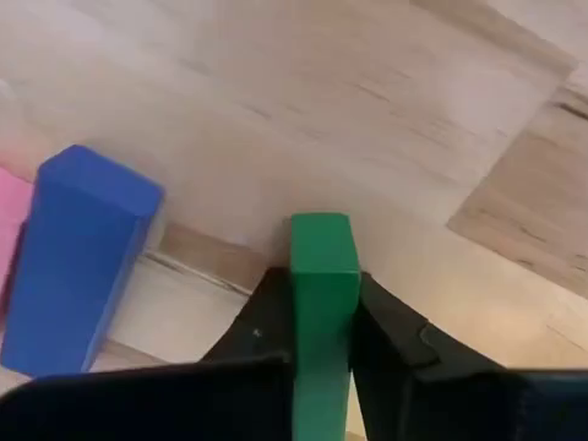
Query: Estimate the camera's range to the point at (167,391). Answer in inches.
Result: 1.4 in
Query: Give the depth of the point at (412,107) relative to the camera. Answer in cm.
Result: 8.4 cm
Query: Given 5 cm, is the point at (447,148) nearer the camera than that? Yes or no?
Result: no
